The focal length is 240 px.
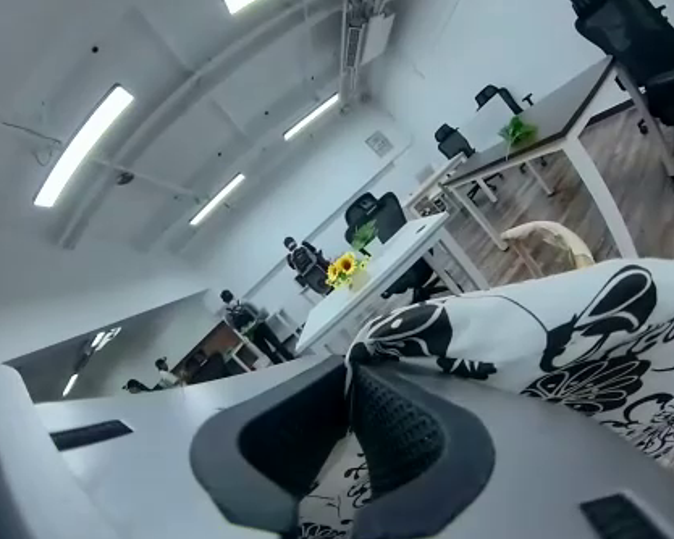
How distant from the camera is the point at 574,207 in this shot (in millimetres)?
1285

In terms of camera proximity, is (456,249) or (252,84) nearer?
(456,249)

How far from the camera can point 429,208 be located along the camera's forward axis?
4477 mm

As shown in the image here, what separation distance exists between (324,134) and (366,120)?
104.5cm

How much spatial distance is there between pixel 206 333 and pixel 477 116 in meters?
6.206

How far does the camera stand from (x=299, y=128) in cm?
376.3

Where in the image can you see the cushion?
[608,333]

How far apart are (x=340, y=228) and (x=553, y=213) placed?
13.414 ft

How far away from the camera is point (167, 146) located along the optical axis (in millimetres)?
2823

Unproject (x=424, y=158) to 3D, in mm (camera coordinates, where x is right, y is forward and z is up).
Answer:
(2002, 5039, 2516)

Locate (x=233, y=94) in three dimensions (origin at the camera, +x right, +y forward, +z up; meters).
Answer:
(-1.541, 2.874, 2.484)

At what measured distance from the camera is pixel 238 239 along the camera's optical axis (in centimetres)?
515.4

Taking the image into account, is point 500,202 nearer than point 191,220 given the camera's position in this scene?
Yes

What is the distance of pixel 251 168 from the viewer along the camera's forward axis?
4.870 metres

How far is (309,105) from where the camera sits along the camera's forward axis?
153.18 inches

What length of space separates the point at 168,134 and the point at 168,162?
0.548m

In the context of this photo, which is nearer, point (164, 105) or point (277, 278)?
point (164, 105)

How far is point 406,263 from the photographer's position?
1057 millimetres
